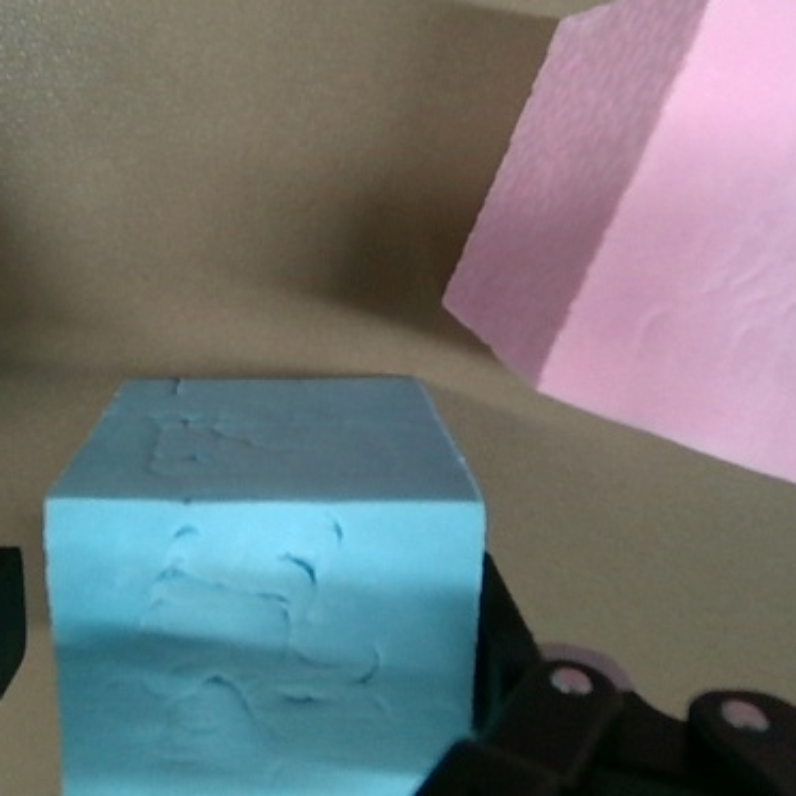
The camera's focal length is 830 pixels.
If the photo were rotated 90 degrees clockwise, would the blue block at <261, 585> appear below or above the pink block at <752, 304>?
Above.
If the image is revealed gradually from the bottom up, which of the pink block at <752, 304> or the blue block at <261, 585> appears last?
The pink block.
If a tape measure were stretched from the blue block at <261, 585> to the pink block at <752, 304>, which way would it unroll in the image, left or right?
Right.
If the photo is cropped starting at the upper edge, would the pink block at <752, 304> be removed before the blue block at <261, 585>?
Yes.
